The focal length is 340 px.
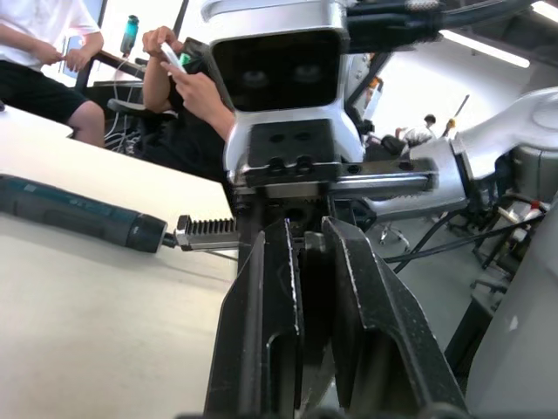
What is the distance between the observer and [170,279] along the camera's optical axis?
0.348m

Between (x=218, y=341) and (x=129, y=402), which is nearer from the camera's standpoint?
(x=218, y=341)

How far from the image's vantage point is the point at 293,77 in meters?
0.121

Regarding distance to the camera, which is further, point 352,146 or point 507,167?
point 507,167

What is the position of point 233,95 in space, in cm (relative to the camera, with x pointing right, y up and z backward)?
(-1.7, 4.3, -13.0)

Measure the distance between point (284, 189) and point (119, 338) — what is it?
0.207 meters

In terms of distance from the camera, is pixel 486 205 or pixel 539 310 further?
pixel 486 205

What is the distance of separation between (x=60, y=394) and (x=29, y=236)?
177 mm

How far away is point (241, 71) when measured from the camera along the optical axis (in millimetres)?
118

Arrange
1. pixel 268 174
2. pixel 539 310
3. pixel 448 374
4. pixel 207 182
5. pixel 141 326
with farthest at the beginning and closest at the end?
pixel 207 182, pixel 141 326, pixel 539 310, pixel 268 174, pixel 448 374

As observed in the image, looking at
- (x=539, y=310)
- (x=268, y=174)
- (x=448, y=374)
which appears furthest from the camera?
(x=539, y=310)

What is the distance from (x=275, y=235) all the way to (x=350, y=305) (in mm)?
24

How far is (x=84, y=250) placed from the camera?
336 mm

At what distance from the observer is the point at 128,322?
0.909 feet

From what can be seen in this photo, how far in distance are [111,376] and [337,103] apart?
0.226 metres

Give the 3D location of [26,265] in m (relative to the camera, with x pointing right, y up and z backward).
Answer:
(-0.212, -0.048, -0.289)

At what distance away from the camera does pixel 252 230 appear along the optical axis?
13.7 centimetres

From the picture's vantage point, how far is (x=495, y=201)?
0.285 metres

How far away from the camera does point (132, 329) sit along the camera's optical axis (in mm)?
272

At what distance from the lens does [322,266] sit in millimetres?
77

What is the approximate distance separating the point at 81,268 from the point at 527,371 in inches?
13.77

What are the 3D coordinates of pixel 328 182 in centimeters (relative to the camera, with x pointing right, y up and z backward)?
(1.9, 1.0, -12.9)

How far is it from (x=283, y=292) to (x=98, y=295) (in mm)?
280
